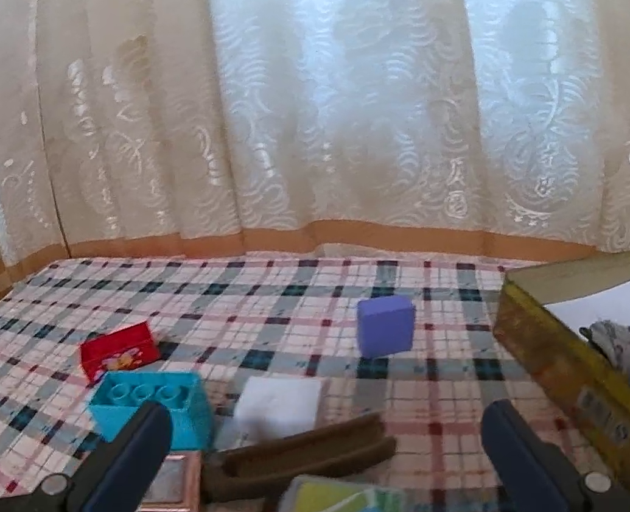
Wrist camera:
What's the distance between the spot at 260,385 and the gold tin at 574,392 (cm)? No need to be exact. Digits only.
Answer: 20
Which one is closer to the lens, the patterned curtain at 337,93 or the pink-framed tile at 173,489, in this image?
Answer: pink-framed tile
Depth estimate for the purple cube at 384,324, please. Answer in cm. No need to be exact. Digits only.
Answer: 25
